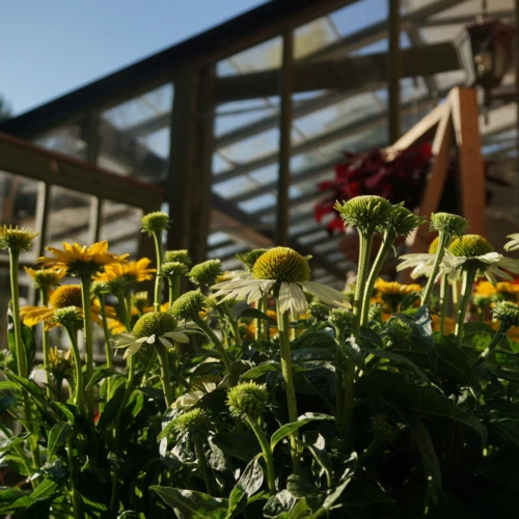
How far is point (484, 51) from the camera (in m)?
2.896
